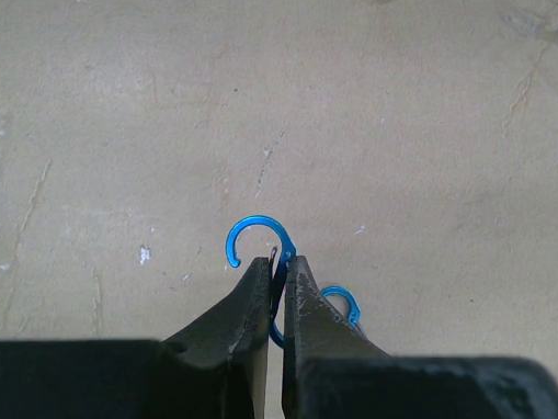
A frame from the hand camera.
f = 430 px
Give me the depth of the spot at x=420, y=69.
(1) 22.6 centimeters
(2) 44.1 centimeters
1

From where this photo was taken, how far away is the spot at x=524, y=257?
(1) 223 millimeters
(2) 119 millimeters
1

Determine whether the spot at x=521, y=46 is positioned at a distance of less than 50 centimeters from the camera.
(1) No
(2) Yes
2

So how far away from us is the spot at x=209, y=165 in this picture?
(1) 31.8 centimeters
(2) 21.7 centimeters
2

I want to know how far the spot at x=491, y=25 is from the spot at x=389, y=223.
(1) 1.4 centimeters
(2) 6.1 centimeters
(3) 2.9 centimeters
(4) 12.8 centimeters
4

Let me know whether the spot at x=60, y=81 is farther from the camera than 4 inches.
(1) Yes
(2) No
1

